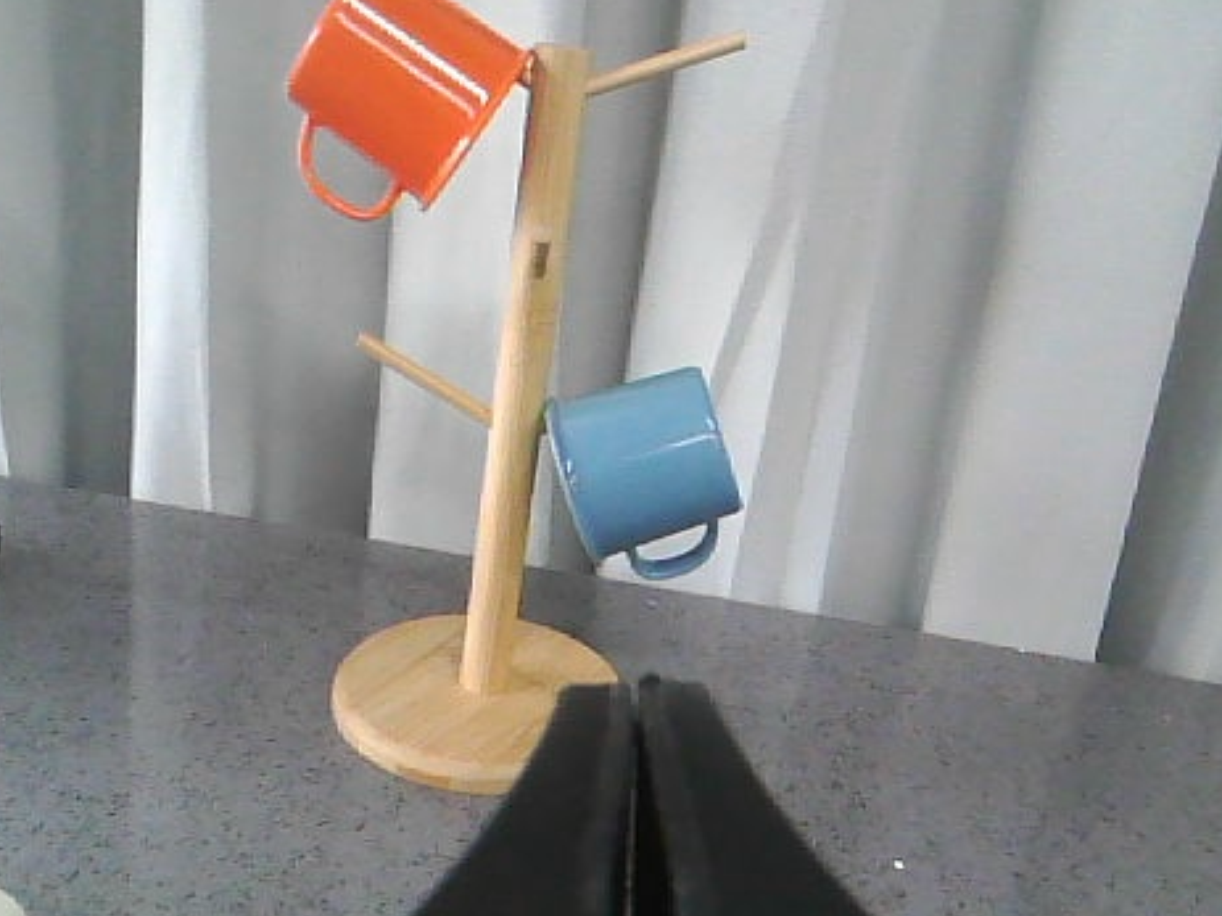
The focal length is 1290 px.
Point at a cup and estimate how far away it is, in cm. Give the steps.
Pixel: (642, 452)
Edge pixels: (567, 501), (730, 459)
Span in pixels = sqrt((730 - 567)**2 + (501 - 459)**2) = 168 px
True span ~ 6.9 cm
Distance = focal length * true span / span in pixels = 1290 * 6.9 / 168 = 53.0 cm
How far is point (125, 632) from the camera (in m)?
0.600
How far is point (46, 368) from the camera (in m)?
0.728
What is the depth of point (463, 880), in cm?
8.0
